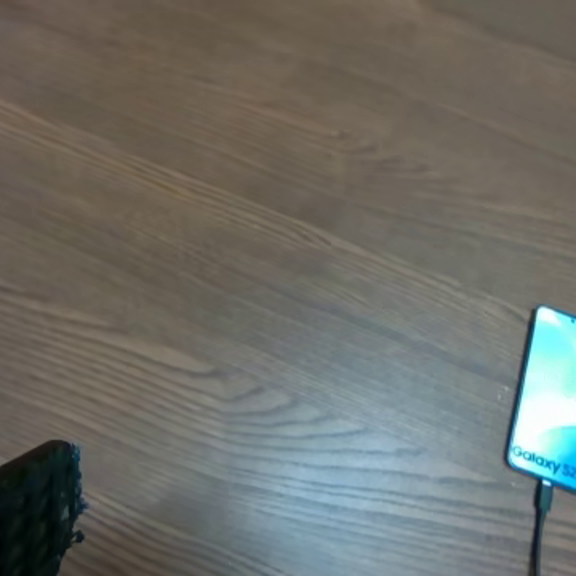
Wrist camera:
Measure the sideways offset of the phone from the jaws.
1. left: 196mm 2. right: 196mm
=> 2
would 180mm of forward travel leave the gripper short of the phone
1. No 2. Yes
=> 2
